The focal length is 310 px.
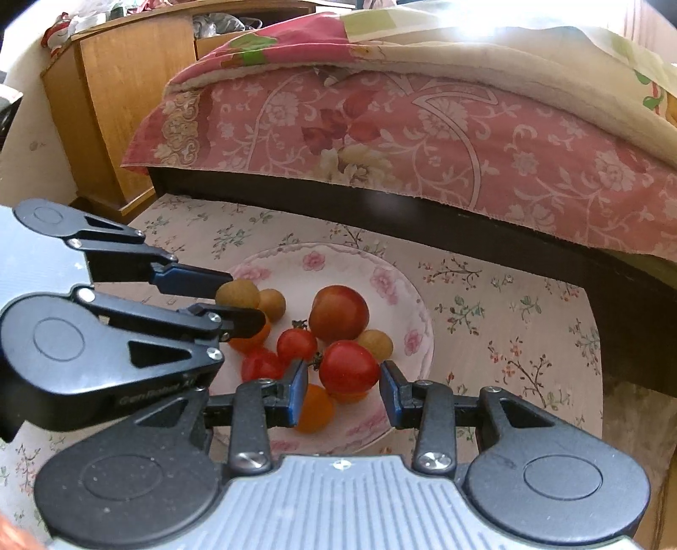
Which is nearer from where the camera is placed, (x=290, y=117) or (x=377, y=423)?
(x=377, y=423)

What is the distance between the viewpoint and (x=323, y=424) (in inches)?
7.04

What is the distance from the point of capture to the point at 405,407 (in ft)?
0.312

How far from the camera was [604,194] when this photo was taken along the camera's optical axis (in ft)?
0.617

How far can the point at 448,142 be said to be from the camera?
0.784 ft

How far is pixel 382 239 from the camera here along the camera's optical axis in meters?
0.317

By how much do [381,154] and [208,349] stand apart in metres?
0.231

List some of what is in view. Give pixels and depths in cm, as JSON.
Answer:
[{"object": "cream tablecloth", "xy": [507, 321], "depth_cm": 24.2}, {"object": "big red-orange round fruit", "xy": [337, 312], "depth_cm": 21.3}, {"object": "cherry tomato", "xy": [347, 366], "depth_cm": 13.7}]

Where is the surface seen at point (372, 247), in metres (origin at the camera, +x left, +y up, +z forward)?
(-0.030, 0.046, 0.313)

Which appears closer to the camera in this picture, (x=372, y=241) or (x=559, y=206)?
(x=559, y=206)

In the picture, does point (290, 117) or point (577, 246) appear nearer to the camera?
point (577, 246)

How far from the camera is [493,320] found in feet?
0.802

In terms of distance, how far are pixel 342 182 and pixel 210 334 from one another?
0.719 ft

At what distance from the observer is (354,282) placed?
26.3 cm

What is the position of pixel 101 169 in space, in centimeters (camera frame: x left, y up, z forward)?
(65.6, 34.2, 62.5)

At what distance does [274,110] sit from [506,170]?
9.32 inches

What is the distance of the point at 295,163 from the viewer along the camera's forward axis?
1.010 ft

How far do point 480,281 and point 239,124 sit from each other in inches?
12.34
